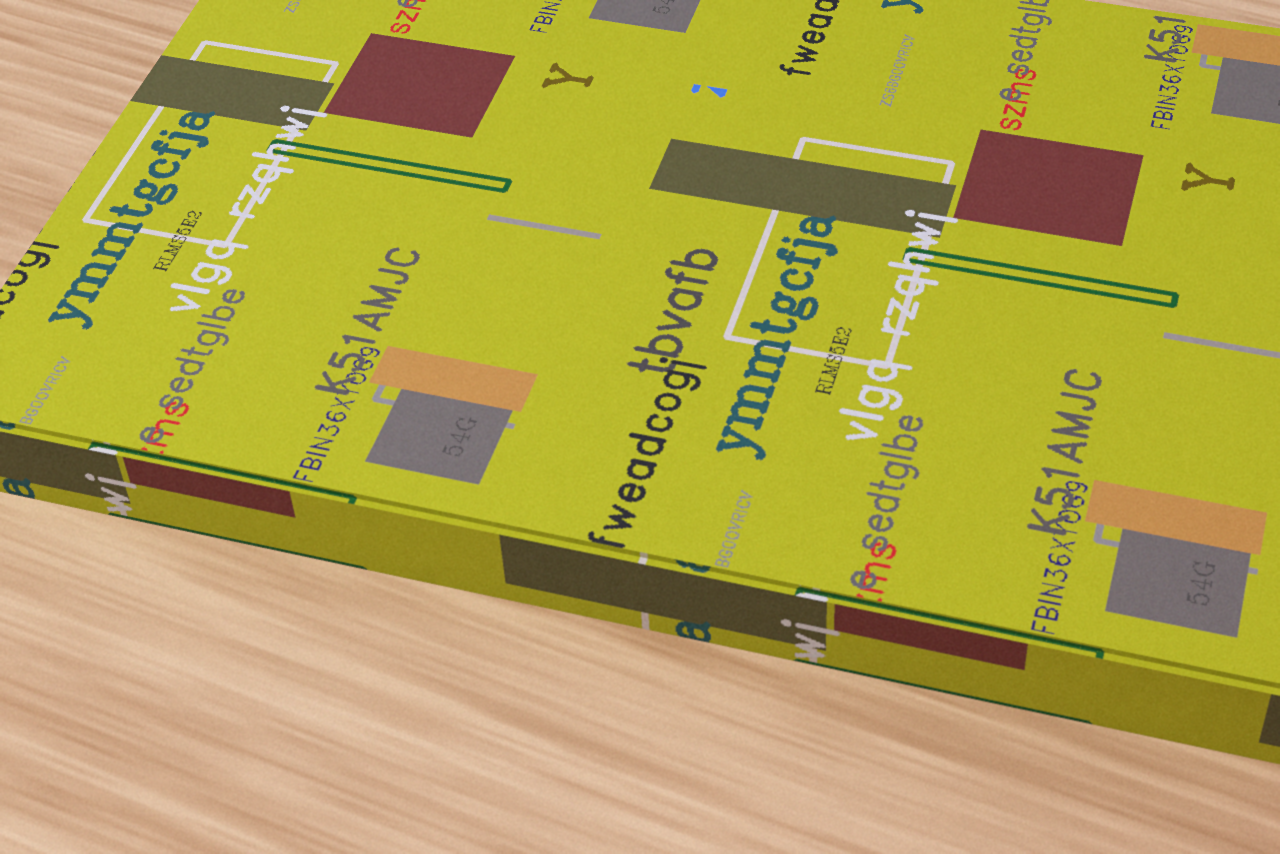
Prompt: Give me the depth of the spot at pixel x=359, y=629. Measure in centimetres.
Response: 30.5 cm.

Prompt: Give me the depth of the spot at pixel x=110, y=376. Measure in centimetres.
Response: 31.8 cm.

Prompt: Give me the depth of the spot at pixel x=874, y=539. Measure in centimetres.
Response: 29.3 cm.

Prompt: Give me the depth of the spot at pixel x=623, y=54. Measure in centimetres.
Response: 36.0 cm.

